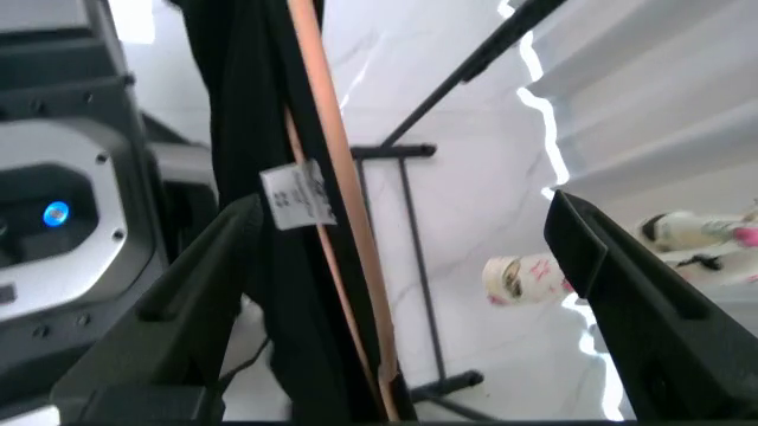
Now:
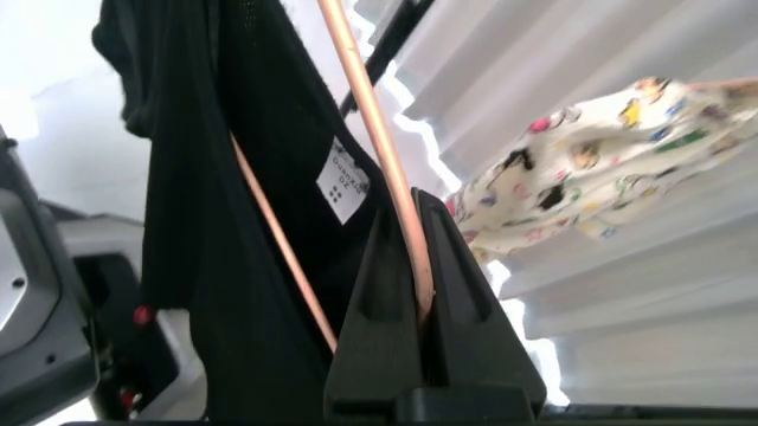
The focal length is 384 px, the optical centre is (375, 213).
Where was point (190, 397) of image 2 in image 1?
[248, 332]
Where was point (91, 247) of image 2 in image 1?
[187, 175]
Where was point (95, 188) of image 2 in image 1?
[199, 112]
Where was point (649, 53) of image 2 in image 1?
out of view
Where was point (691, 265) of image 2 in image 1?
out of view
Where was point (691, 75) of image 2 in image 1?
out of view
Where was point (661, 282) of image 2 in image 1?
out of view
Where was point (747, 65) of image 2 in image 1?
out of view
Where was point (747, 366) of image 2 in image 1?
out of view
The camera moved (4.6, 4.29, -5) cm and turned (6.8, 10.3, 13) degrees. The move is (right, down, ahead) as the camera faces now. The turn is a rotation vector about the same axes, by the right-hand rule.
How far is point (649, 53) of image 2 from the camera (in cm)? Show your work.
Same point in image 1: out of view, so can't triangulate
Estimated depth ≈ 91.4 cm
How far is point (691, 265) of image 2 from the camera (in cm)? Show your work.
Same point in image 1: out of view, so can't triangulate
Estimated depth ≈ 94.7 cm
